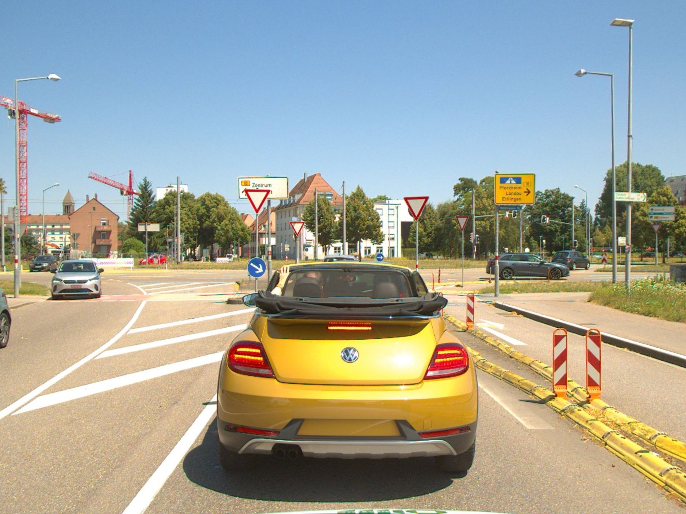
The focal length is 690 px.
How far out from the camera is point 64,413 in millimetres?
6869

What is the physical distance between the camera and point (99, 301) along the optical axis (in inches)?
988

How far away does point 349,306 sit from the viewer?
4.76 meters

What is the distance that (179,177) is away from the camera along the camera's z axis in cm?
7051

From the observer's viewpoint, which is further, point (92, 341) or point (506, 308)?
point (506, 308)

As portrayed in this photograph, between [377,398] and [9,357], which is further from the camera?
[9,357]

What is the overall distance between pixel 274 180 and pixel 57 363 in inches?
620

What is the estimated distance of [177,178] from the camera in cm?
7052

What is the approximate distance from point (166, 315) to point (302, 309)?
14.0m

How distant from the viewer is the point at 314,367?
4335 mm

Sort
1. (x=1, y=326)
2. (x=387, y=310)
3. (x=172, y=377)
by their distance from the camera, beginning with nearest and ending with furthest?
(x=387, y=310) → (x=172, y=377) → (x=1, y=326)

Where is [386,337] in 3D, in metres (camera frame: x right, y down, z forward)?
(0.28, 0.50, 4.49)

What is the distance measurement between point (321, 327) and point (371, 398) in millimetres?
644

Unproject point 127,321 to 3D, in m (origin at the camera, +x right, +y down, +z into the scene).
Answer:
(-5.25, 1.49, 16.99)

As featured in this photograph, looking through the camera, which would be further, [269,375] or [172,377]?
[172,377]

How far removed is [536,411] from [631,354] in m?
5.02

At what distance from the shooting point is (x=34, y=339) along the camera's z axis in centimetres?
1369

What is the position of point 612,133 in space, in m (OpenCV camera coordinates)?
(12.83, -5.58, 32.65)

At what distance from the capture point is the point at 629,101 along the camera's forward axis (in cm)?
2075

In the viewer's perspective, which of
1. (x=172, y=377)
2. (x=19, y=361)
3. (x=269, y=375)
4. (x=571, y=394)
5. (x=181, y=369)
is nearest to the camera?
(x=269, y=375)

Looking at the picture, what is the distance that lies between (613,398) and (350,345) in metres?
4.33

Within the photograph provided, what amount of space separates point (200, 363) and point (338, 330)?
18.8 feet

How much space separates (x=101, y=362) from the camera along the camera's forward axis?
10.1 meters
